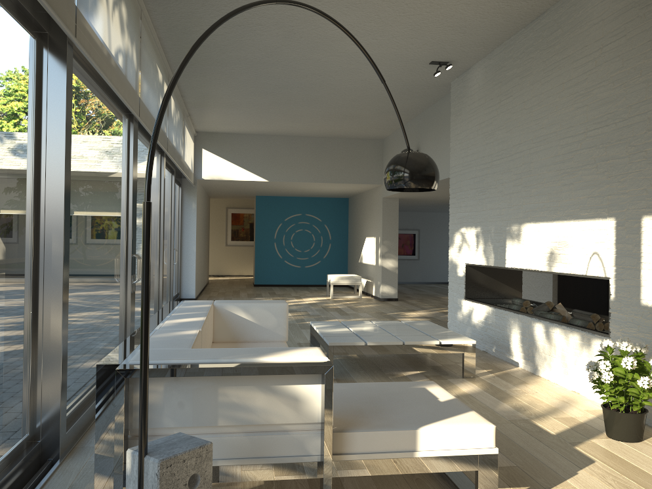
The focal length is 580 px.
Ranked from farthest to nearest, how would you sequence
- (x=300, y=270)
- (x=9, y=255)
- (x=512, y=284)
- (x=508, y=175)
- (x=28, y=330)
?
(x=300, y=270)
(x=512, y=284)
(x=508, y=175)
(x=28, y=330)
(x=9, y=255)

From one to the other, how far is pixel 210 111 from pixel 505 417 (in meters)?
6.63

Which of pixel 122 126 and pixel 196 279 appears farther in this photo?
pixel 196 279

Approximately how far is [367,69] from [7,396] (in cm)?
511

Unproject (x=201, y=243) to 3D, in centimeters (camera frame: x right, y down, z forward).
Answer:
(-257, -2, 1204)

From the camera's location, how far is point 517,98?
17.4 ft

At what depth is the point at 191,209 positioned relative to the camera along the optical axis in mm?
10447

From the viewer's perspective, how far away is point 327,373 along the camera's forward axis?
2.15 meters

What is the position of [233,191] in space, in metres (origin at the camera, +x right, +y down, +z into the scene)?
(-2.08, -1.18, 13.00)

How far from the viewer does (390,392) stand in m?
2.82

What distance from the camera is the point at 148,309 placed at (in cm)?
168

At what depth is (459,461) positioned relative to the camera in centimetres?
232

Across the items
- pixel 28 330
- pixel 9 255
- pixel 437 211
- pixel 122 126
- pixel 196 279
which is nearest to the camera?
pixel 9 255

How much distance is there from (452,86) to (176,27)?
331cm

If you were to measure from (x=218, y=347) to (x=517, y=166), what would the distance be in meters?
3.13

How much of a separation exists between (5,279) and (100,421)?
83cm

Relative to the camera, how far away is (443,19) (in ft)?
16.5

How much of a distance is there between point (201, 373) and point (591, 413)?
9.35 ft

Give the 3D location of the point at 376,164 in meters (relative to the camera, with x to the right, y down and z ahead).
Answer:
(0.95, -1.50, 10.94)

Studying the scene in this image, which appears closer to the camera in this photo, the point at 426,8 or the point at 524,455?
the point at 524,455

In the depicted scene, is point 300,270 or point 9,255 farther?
point 300,270

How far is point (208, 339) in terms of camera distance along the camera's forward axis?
3463 millimetres

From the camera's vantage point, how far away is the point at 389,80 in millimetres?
6947
